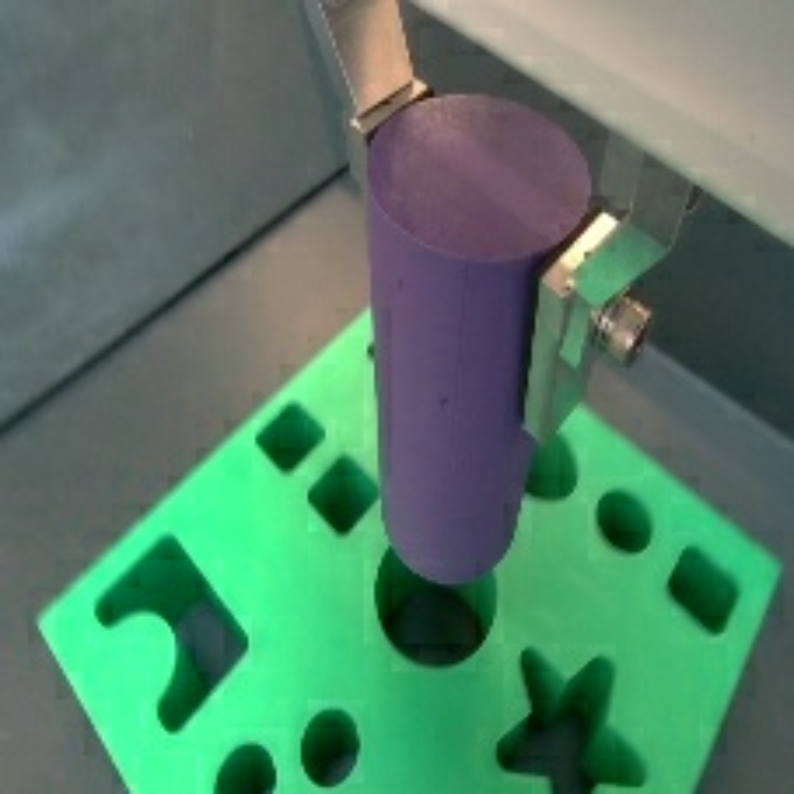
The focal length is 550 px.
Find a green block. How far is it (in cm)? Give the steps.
Pixel: (225, 722)
Edge pixels: (125, 537), (693, 785)
Size in pixels = √((693 - 125)² + (785 - 537)²) = 620 px
Physical size ≈ 24.6 cm
Distance from the camera = focal length · physical size / size in pixels = 550 · 24.6 / 620 = 21.8 cm
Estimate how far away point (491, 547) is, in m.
0.166
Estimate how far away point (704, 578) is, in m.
0.252
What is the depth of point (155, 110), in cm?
37.9
